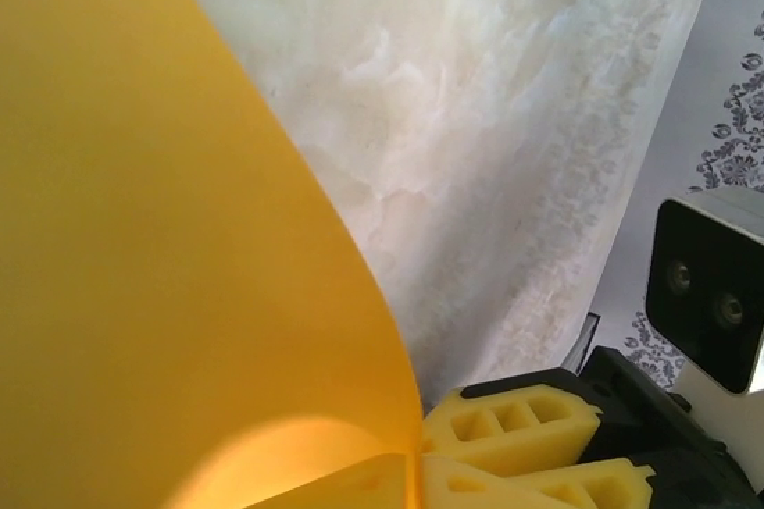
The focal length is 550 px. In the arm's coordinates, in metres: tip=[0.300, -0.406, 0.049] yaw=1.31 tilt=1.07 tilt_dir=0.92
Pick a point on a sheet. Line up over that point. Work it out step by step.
Sheet: at (142, 289)
Going straight down, the gripper lands at: (319, 424)
Error right in the picture ≈ -0.014 m
Error up in the picture ≈ 0.045 m
Picture right, in the arm's axes = (cos(yaw), sin(yaw)) = (cos(1.31), sin(1.31)) = (0.258, 0.966)
Picture up, in the arm's axes = (-sin(yaw), cos(yaw)) = (-0.966, 0.258)
Move = error right * picture right + error up * picture up = -0.014 * (0.258, 0.966) + 0.045 * (-0.966, 0.258) = (-0.047, -0.002) m
Goal = tip + move = (0.300, -0.406) + (-0.047, -0.002) = (0.253, -0.408) m
Length of the move = sqrt((-0.047)^2 + (-0.002)^2) = 0.047 m
Lined up before moving (within 0.02 m)? 0.047 >= 0.02, so no
